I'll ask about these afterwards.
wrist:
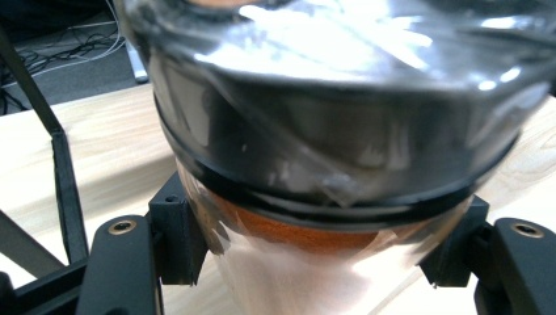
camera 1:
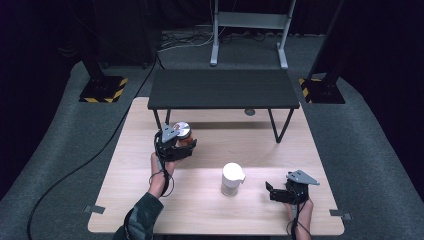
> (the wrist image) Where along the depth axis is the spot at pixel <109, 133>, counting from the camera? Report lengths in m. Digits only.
0.307
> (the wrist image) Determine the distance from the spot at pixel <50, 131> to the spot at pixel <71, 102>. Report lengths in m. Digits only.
0.064
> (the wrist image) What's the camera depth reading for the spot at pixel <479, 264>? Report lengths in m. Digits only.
0.070
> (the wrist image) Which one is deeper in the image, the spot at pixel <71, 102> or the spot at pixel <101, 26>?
spot at pixel <101, 26>
